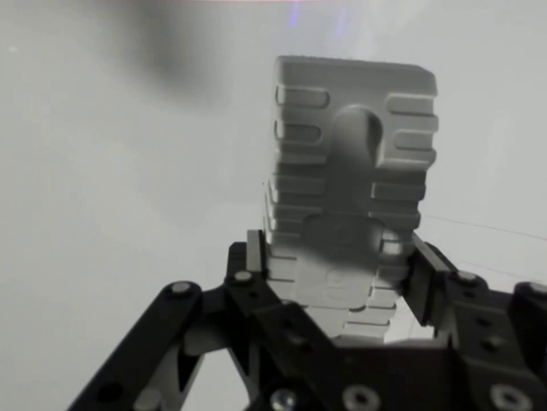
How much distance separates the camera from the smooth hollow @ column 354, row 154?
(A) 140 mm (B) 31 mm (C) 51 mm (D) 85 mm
A
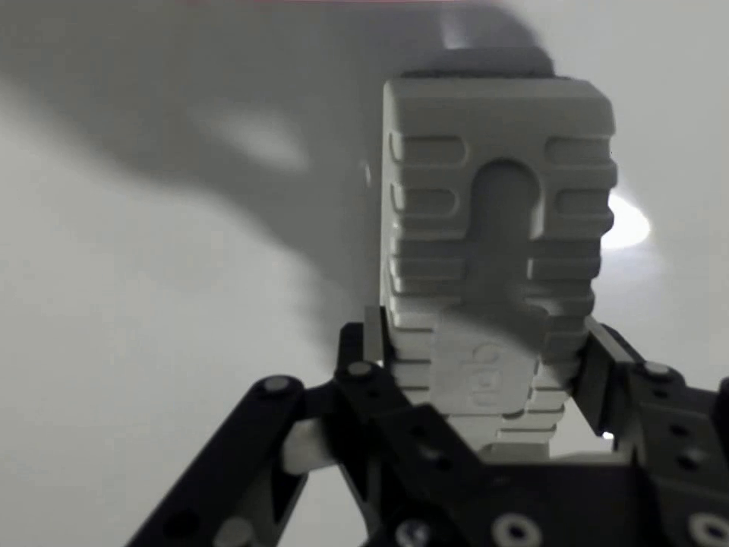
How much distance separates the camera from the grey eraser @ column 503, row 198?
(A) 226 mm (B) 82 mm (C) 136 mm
C
